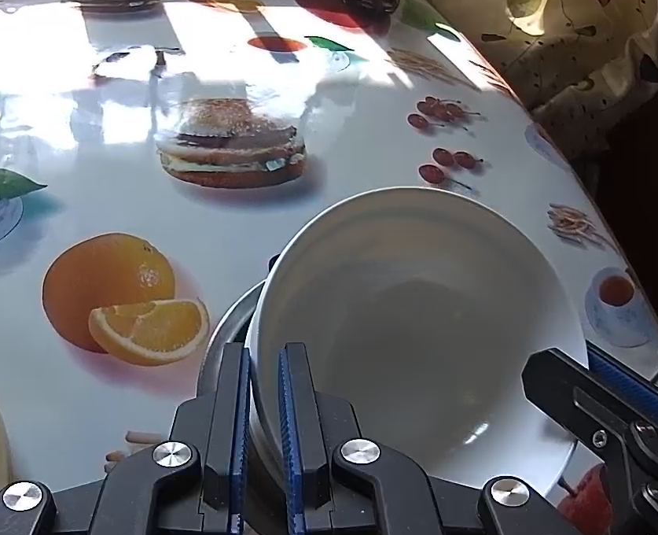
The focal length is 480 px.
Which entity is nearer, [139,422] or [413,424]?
[413,424]

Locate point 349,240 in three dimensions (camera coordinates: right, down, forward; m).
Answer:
(0.007, -0.009, 0.155)

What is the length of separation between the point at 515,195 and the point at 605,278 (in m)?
0.099

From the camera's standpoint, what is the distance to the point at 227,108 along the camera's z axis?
306mm

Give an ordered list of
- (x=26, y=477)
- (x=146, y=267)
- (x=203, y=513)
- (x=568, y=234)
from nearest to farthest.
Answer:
(x=203, y=513)
(x=26, y=477)
(x=146, y=267)
(x=568, y=234)

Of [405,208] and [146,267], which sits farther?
[146,267]

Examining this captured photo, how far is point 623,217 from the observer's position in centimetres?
85.5

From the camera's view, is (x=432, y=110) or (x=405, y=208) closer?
(x=405, y=208)

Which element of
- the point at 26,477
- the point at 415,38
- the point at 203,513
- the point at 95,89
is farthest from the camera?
the point at 415,38

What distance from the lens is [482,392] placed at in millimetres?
166

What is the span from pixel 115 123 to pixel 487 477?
27.3cm

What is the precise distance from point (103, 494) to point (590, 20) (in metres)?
0.768

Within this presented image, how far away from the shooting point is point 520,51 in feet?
1.910

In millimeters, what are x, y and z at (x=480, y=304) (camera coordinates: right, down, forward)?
(56, 14, 170)

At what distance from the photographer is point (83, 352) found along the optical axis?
7.52 inches

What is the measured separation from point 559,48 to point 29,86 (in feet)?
2.147

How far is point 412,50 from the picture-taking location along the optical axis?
0.437 meters

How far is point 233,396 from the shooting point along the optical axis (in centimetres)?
9.7

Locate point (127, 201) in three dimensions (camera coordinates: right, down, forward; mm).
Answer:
(-107, -35, 240)

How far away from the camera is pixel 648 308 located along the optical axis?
1.105 ft

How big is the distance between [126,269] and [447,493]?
190 mm

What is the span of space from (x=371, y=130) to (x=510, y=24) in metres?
0.385

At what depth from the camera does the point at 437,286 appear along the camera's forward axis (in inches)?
6.71
